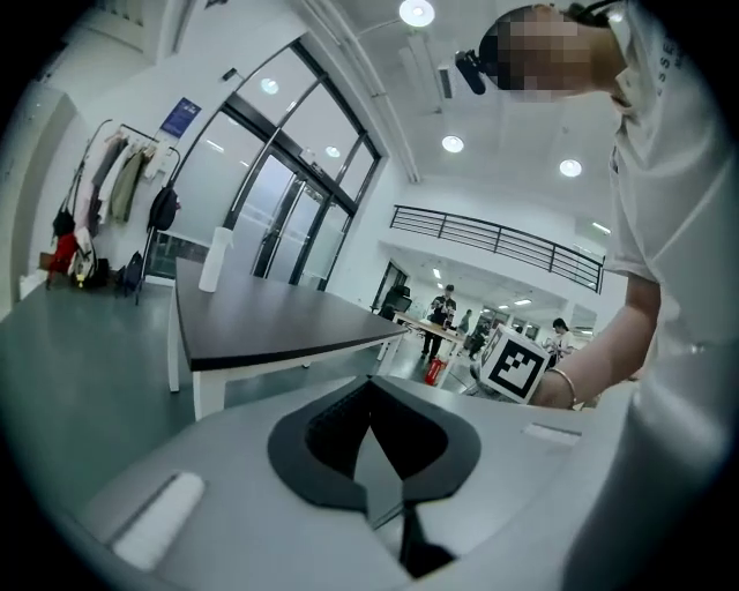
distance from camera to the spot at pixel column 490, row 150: 321.0 centimeters.
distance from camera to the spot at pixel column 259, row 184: 217.7 centimeters.
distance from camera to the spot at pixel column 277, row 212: 263.4 centimeters.
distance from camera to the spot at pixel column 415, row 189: 501.2 centimeters.
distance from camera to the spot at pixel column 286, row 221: 282.8 centimeters.
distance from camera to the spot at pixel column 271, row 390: 104.2 centimeters.
